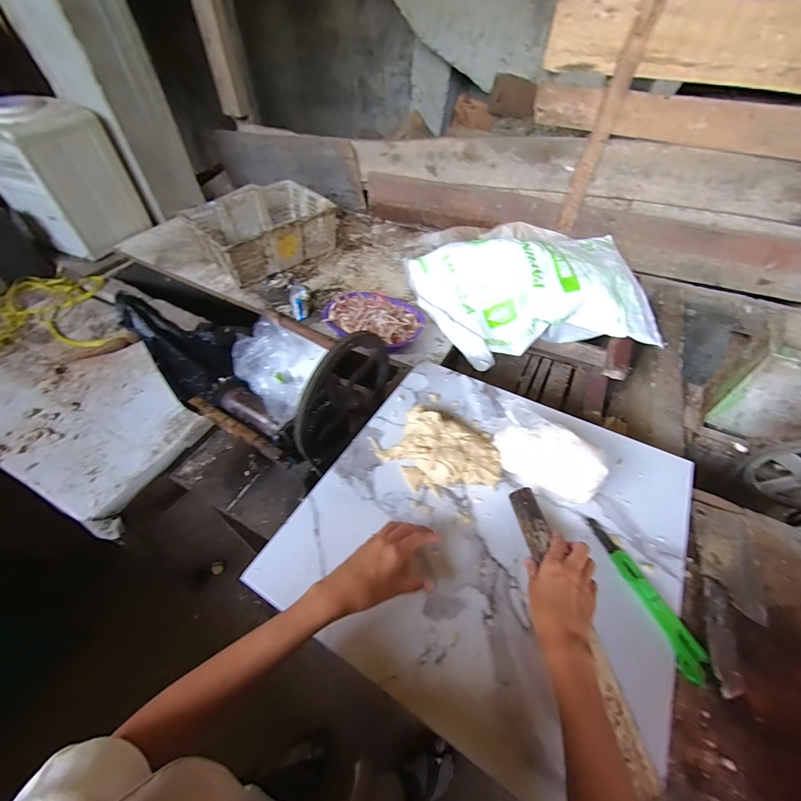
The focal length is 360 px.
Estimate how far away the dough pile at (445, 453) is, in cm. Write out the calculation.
Edges: (374, 453), (496, 448)
Physical size: about 19.4 cm
Size in pixels = sqrt((496 - 374)^2 + (453 - 448)^2) = 122 px
Depth = focal length * physical size / size in pixels = 360 * 19.4 / 122 = 57.2 cm
